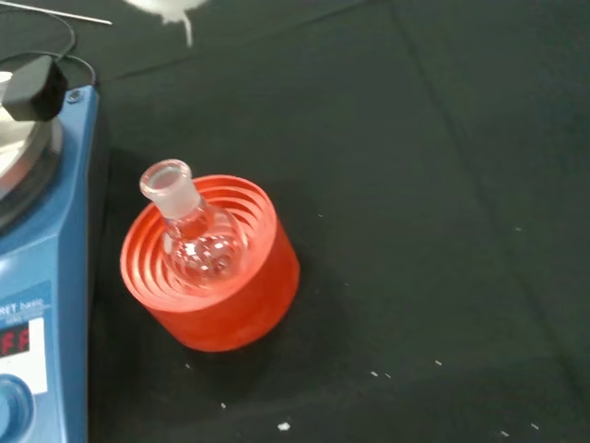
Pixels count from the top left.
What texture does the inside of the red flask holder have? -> The inside of the holder has stepped, concentric ring-shaped ridges.
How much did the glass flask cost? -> The photo doesn't show what the flask cost, so I can't tell.
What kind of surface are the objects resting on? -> A dark, nearly black tabletop
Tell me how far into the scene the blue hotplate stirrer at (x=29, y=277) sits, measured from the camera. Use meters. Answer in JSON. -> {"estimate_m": 0.320}
